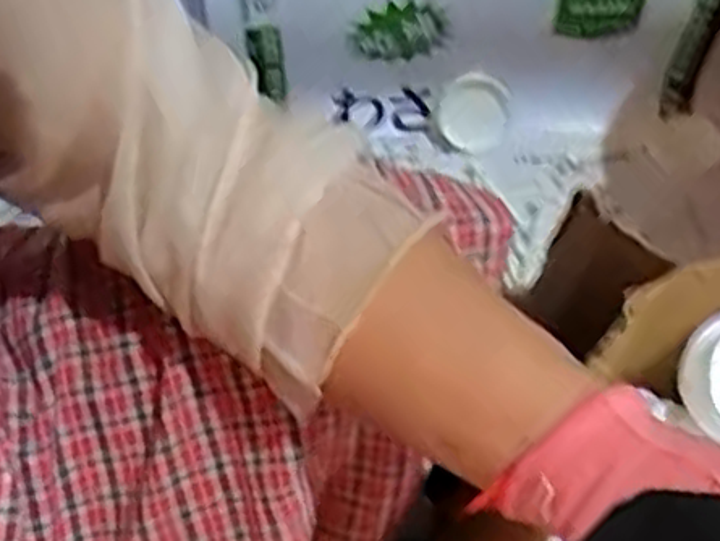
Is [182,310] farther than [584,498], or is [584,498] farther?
[182,310]

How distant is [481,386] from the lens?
0.357 m

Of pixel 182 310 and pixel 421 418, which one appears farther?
pixel 182 310

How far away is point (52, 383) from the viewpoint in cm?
45.8

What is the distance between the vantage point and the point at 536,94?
3.330ft

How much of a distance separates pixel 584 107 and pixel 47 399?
71.2cm

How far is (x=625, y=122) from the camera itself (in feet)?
3.419

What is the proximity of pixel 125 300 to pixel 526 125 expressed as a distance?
0.655 metres

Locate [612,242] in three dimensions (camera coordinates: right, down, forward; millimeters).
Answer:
(133, -15, 529)

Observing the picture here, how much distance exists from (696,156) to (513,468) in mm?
824

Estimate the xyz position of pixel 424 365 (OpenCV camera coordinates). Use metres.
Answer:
(0.023, 0.034, 0.365)

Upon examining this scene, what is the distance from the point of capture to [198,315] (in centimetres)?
40.2

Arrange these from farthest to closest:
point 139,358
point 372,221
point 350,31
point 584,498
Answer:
point 350,31 > point 139,358 > point 372,221 > point 584,498

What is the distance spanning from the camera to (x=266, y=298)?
387 mm

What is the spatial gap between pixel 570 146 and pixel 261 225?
0.715 meters

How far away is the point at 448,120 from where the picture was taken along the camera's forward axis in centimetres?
104.4

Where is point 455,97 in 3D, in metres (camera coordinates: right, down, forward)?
(0.097, -0.175, 1.024)

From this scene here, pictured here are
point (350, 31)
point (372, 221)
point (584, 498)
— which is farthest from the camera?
point (350, 31)

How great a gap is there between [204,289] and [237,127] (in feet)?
0.213

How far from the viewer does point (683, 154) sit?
109.0 centimetres

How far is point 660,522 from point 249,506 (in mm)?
197

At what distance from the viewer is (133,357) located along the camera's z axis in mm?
459

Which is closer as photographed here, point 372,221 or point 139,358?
point 372,221
